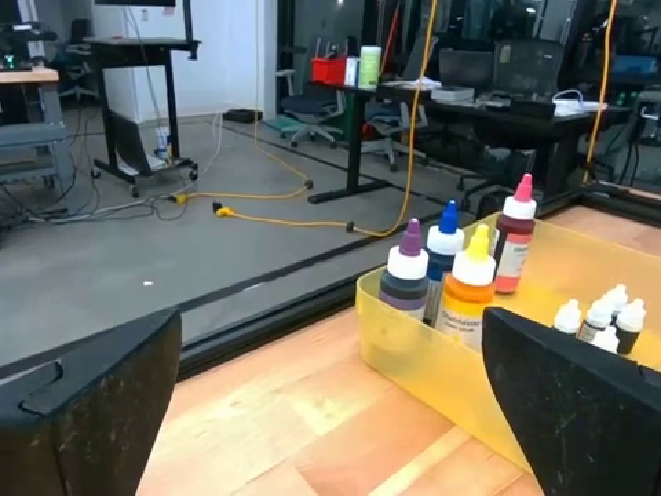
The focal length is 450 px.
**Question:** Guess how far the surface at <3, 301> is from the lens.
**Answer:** approx. 179.5 cm

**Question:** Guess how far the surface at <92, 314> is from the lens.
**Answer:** approx. 176.1 cm

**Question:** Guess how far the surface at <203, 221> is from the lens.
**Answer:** approx. 262.0 cm

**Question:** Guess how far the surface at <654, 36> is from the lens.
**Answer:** approx. 351.3 cm

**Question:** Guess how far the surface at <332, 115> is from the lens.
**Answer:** approx. 380.1 cm

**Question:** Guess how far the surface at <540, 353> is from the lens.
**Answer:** approx. 8.7 cm

